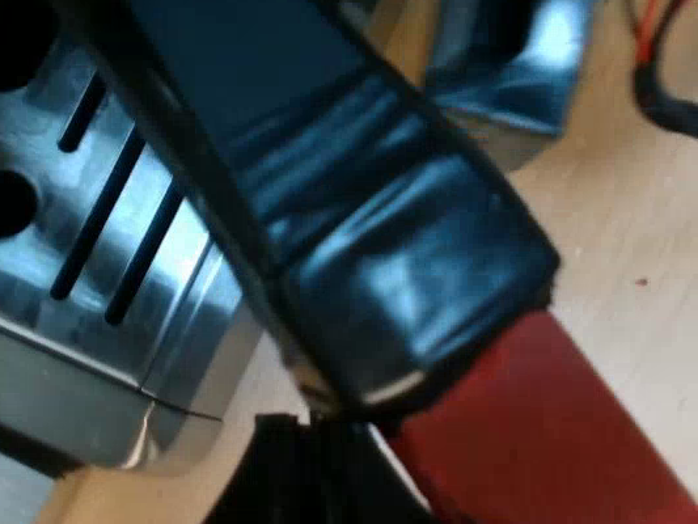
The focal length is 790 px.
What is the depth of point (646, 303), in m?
0.277
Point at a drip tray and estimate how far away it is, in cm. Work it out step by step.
Pixel: (47, 288)
Edges: (58, 29), (58, 448)
Span in pixels = 448 - 29 = 419 px
Actual span ≈ 11.2 cm
Distance from the camera = focal length * actual span / span in pixels = 790 * 11.2 / 419 = 21.1 cm
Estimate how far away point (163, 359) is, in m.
0.208
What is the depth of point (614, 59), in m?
0.287
